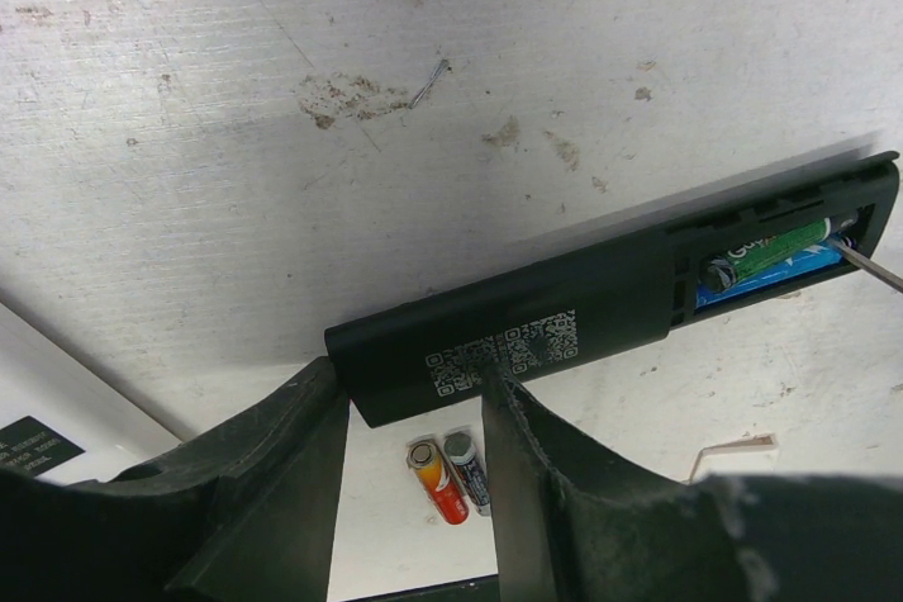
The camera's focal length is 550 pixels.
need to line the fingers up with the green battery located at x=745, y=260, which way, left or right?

Right

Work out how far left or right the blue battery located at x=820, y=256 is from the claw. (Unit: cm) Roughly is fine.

11 cm to the right

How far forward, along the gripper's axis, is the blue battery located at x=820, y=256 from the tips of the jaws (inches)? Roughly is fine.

1 in

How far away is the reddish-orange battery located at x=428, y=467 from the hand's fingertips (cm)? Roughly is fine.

5 cm

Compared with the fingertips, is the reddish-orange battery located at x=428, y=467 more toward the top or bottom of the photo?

Bottom

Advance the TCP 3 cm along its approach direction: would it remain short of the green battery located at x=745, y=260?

No

